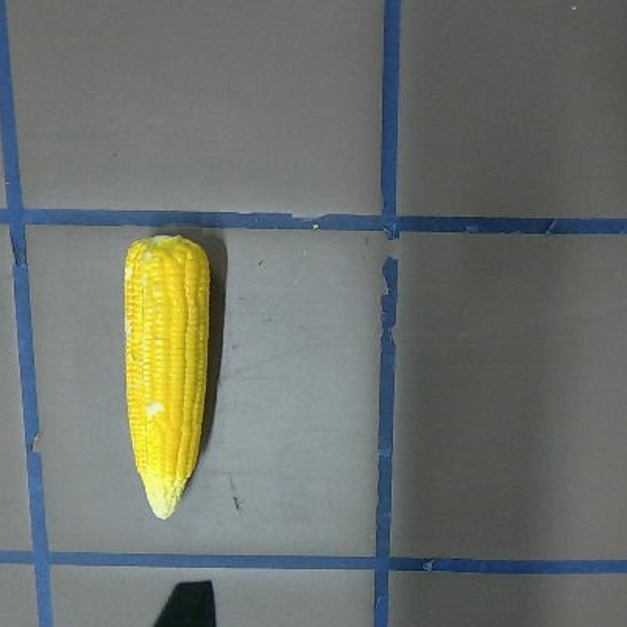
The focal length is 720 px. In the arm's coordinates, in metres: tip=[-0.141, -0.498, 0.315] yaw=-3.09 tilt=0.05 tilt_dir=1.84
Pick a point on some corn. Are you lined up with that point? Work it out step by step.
Corn: at (167, 272)
Going straight down, the gripper lands at: (391, 346)
Error right in the picture ≈ -0.131 m
Error up in the picture ≈ 0.055 m
Picture right, in the arm's axes = (cos(yaw), sin(yaw)) = (cos(-3.09), sin(-3.09)) = (-0.999, -0.052)
Picture up, in the arm's axes = (-sin(yaw), cos(yaw)) = (0.052, -0.999)
Move = error right × picture right + error up × picture up = -0.131 × (-0.999, -0.052) + 0.055 × (0.052, -0.999) = (0.134, -0.048) m
Goal = tip + move = (-0.141, -0.498) + (0.134, -0.048) = (-0.007, -0.546) m
Distance to move = √(0.134² + (-0.048)²) = 0.142 m
Lined up (within 0.02 m)? 0.142 ≥ 0.02, so no
